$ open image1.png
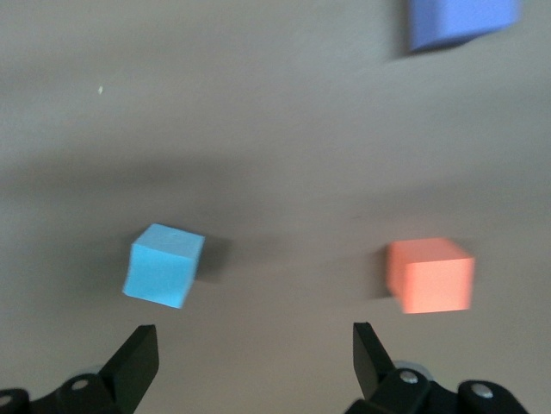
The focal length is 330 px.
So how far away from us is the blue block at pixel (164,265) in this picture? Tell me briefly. Around 0.319 meters.
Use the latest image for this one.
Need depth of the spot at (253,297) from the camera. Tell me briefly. Maybe 0.414 meters.
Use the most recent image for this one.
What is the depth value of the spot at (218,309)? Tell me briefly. That's 0.418 meters.
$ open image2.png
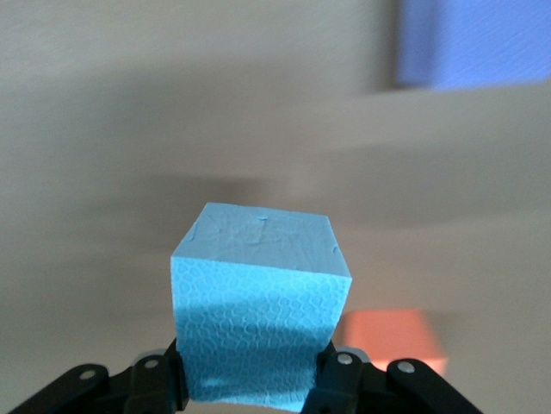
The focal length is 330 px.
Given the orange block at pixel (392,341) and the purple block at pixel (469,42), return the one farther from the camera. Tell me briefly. The orange block is further.
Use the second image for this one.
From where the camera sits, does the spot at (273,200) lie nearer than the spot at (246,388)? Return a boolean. False
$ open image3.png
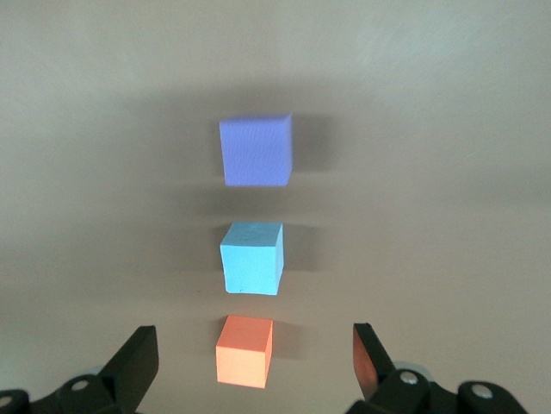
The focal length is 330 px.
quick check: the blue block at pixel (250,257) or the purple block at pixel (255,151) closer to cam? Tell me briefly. Closer: the purple block
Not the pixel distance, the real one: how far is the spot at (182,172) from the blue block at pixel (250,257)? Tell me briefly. My estimate is 0.130 meters.
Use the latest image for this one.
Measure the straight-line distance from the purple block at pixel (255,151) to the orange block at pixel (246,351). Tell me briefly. Straight line: 0.244 meters.
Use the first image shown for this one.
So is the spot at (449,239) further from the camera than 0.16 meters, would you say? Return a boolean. True
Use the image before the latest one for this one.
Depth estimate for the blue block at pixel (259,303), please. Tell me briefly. Maybe 0.110 meters.
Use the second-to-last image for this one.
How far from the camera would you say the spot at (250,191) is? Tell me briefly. Its depth is about 0.262 meters.
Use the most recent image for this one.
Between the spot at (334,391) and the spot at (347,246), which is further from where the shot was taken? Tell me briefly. I think the spot at (334,391).
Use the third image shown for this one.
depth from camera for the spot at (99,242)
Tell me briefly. The spot at (99,242) sits about 0.442 meters away.
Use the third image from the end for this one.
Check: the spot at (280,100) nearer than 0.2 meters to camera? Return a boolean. False
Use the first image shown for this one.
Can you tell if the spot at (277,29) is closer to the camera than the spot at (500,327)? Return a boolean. True
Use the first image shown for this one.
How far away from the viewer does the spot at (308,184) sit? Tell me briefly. The camera is 0.372 meters from the spot at (308,184).
